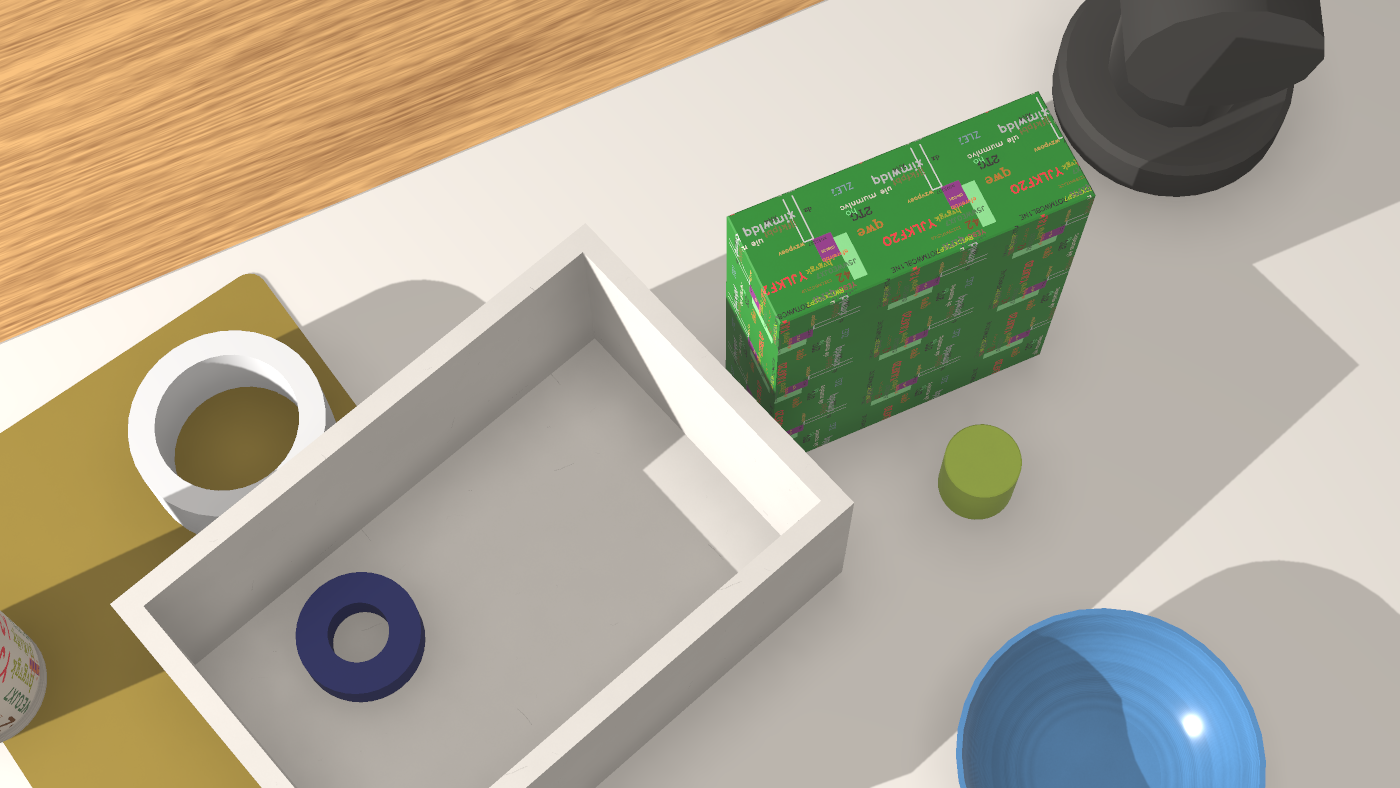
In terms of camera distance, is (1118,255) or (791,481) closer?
(791,481)

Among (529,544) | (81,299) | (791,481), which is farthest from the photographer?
(81,299)

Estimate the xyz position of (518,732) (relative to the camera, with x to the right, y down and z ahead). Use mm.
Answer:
(-94, 176, 1206)

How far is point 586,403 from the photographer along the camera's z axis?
126.9cm

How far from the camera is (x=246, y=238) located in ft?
7.461

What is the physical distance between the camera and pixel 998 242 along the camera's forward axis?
3.582 ft

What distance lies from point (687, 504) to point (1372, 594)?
1.204ft

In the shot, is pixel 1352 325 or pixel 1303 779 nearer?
pixel 1303 779

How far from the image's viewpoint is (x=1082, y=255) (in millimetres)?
1302

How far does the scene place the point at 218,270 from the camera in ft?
4.276

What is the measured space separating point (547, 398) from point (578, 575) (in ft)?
0.336

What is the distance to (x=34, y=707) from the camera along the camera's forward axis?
1208 mm

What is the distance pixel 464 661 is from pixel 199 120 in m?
1.235

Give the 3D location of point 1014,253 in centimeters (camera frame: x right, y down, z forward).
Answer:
(15.1, -6.7, 111.5)

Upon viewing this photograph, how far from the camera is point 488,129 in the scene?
91.09 inches

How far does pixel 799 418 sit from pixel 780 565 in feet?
0.374

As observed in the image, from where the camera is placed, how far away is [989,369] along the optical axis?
4.156ft

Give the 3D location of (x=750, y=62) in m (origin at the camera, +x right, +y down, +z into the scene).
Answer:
(0.029, -0.192, 1.347)

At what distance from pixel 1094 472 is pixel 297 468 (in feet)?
1.406

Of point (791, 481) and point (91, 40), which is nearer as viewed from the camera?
point (791, 481)

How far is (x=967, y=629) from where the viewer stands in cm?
122.7

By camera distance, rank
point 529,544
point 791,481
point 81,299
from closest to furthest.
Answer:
1. point 791,481
2. point 529,544
3. point 81,299

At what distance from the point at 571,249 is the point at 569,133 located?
176 mm
